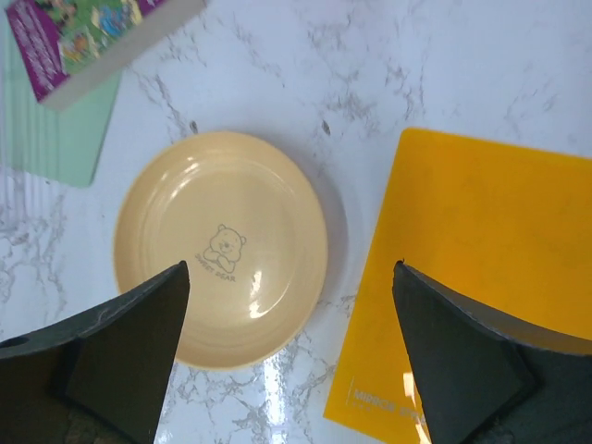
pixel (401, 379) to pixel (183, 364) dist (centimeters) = 19.3
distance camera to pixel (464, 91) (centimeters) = 28.0
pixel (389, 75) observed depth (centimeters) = 29.7
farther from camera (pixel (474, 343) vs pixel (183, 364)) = pixel (183, 364)
